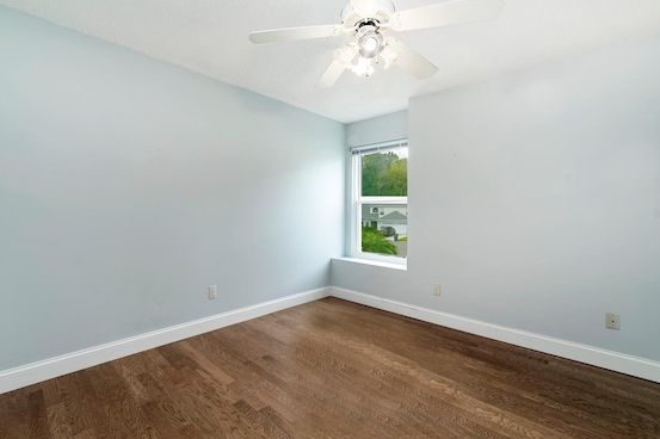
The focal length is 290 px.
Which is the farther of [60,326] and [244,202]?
[244,202]

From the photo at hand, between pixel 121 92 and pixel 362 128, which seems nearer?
pixel 121 92

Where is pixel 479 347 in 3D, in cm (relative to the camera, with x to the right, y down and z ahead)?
(126, 109, 260)

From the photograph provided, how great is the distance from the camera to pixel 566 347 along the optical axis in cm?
245

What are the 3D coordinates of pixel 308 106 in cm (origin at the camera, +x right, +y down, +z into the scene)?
(-27, -135, 348)

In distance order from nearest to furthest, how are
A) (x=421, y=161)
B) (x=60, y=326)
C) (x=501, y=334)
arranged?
(x=60, y=326)
(x=501, y=334)
(x=421, y=161)

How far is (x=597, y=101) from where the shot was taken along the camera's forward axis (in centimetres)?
233

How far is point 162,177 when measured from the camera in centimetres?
242

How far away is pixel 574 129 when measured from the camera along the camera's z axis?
7.91 ft

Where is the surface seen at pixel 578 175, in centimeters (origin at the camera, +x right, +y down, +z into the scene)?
(193, -34, 241)

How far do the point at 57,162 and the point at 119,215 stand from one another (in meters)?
0.51

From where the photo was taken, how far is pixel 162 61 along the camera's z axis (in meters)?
2.38

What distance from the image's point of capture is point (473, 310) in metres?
2.90

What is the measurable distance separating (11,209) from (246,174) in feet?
5.72

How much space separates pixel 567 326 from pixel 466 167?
1543mm

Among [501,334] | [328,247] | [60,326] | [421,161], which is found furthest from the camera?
[328,247]

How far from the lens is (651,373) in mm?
2160

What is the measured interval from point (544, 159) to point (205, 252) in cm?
307

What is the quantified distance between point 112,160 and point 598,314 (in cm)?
386

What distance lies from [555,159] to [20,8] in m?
3.95

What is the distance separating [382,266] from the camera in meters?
3.55

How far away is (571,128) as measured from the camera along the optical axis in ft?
7.95

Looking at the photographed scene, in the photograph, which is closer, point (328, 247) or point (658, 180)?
point (658, 180)
